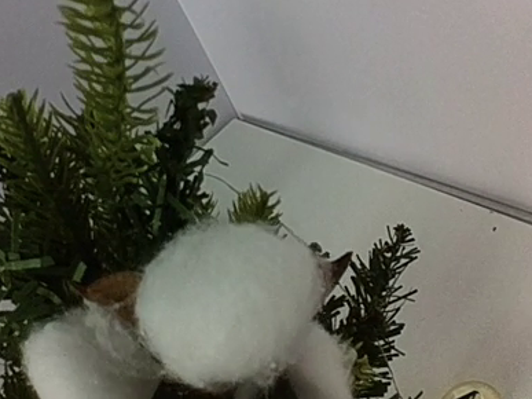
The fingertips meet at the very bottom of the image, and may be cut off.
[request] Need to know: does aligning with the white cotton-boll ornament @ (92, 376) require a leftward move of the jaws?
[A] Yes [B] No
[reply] A
